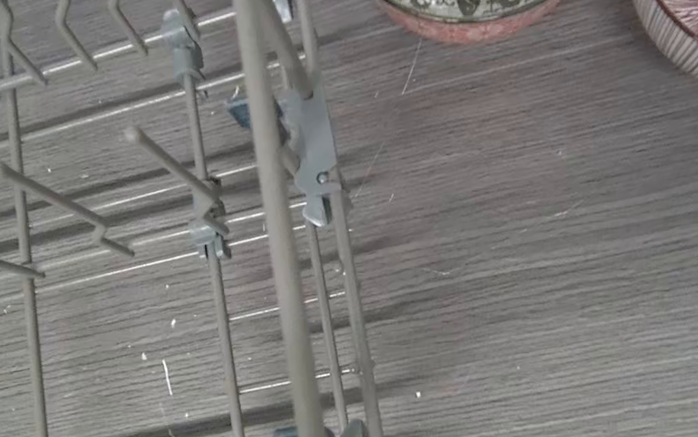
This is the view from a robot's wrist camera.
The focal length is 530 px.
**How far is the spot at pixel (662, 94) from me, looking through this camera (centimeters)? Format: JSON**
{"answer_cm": 24.6}

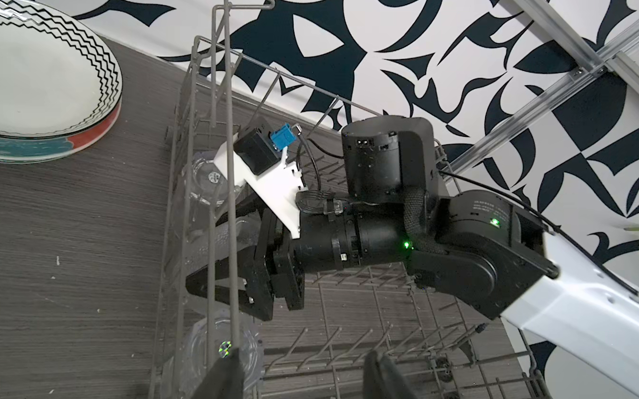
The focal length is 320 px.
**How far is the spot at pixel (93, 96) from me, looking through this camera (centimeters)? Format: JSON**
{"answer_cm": 40.6}

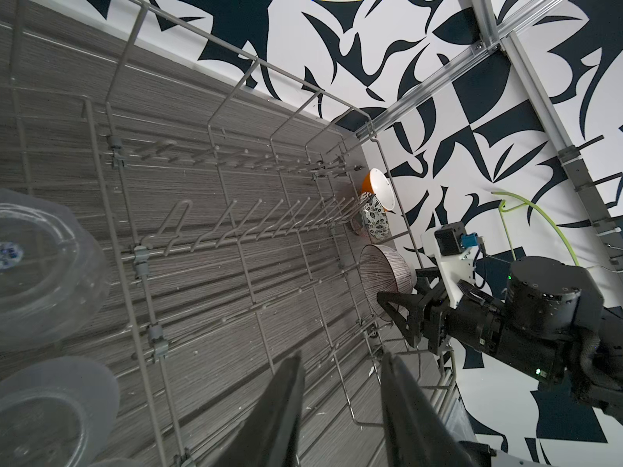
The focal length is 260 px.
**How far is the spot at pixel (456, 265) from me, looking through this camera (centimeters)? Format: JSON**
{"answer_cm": 30.6}

